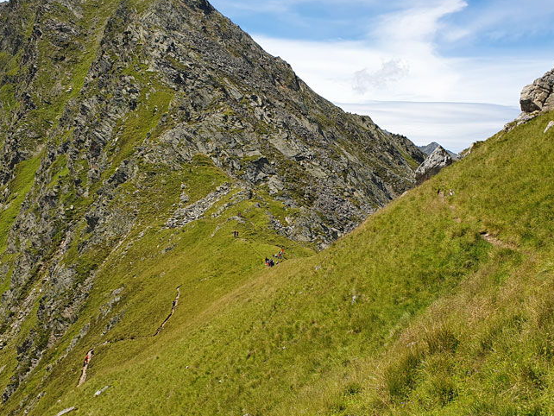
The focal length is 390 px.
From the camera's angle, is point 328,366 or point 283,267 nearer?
point 328,366

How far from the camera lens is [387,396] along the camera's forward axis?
10.0m

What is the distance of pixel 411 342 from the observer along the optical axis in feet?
39.8

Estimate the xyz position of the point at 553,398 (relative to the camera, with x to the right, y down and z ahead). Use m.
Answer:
(5.47, 3.79, 7.41)

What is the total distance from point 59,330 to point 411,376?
202 feet

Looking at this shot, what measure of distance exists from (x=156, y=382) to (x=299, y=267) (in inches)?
540

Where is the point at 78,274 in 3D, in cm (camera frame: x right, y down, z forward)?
(-3492, 1195, 6711)

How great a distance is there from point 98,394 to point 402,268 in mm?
26692

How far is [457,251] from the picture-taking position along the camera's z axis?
809 inches

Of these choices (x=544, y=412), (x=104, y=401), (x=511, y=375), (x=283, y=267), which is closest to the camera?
(x=544, y=412)

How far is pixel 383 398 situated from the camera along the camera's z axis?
10049 mm

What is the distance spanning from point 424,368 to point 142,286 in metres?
48.6

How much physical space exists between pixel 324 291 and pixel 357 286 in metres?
2.52

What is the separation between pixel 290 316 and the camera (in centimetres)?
2356

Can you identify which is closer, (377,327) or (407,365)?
(407,365)

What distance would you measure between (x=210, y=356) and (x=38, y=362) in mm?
43013

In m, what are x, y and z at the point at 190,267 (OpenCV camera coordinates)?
(-11.69, 8.32, 51.49)

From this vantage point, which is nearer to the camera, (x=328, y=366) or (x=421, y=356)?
(x=421, y=356)

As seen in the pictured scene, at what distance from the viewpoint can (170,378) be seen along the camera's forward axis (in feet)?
83.4

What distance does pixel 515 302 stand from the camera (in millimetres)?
11256

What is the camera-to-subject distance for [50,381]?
144 ft

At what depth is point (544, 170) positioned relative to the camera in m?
21.8

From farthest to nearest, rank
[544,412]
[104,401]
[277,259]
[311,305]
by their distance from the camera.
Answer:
[277,259] > [104,401] > [311,305] > [544,412]
